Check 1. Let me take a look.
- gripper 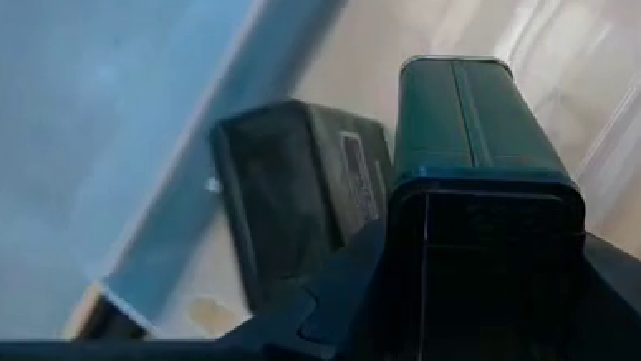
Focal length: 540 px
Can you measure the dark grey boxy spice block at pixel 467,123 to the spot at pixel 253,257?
around 73 mm

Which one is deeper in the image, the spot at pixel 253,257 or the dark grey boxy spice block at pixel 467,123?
the spot at pixel 253,257

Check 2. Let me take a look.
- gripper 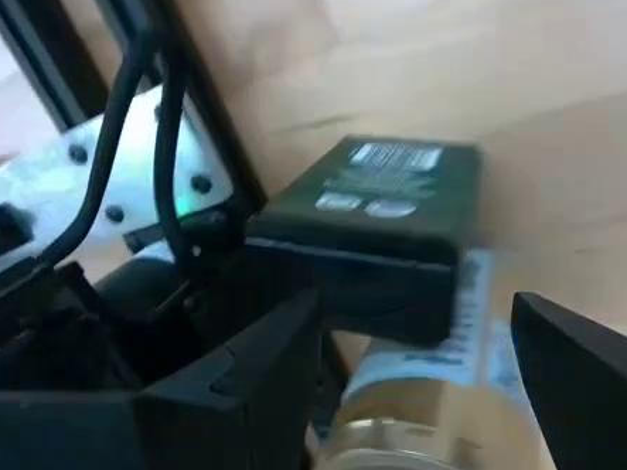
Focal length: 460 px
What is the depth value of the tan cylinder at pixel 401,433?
around 99 mm

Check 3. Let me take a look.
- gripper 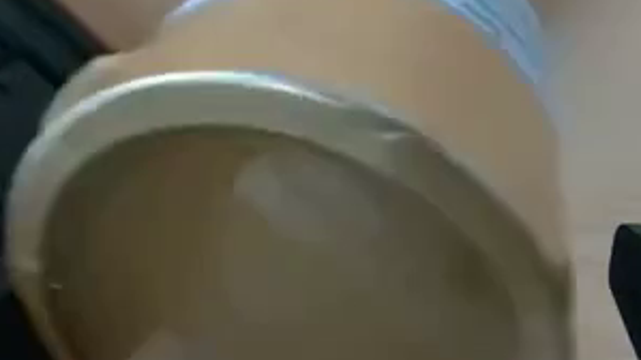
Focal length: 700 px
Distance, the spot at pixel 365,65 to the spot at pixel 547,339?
around 33 mm

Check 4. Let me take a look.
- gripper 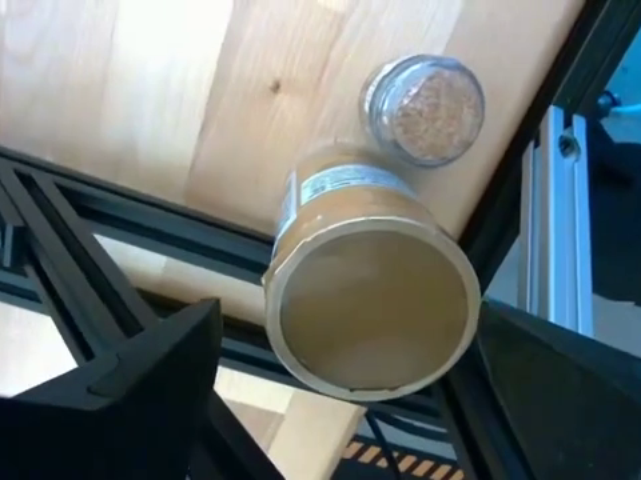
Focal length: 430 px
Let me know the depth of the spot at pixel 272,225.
around 229 mm

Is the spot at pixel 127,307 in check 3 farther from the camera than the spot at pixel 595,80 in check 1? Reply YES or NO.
NO

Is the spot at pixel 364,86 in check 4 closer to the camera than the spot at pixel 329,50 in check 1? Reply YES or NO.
YES

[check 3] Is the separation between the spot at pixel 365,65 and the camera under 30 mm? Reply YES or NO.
NO

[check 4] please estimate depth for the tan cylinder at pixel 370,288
around 117 mm

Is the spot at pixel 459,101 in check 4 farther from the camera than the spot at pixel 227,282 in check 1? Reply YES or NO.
NO

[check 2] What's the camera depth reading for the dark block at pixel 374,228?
around 113 mm

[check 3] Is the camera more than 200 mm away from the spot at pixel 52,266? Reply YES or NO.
NO

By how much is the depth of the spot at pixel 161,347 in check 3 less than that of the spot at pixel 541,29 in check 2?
57 mm

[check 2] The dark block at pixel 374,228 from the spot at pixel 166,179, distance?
around 104 mm

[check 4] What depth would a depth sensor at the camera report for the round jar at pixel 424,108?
around 153 mm

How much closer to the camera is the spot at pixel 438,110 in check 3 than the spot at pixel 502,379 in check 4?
30 mm

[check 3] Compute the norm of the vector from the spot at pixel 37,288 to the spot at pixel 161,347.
around 18 mm

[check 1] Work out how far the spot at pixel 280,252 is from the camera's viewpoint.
around 145 mm

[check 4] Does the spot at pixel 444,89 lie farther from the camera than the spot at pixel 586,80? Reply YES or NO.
NO

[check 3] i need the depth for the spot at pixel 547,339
around 71 mm

